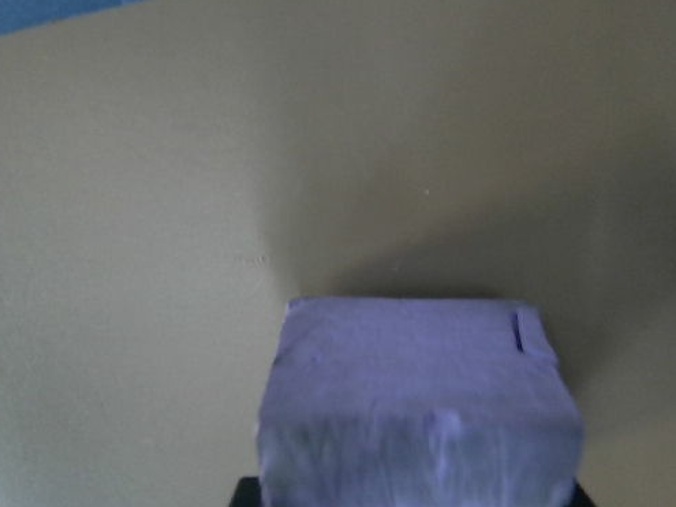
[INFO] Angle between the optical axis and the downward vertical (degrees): 21 deg
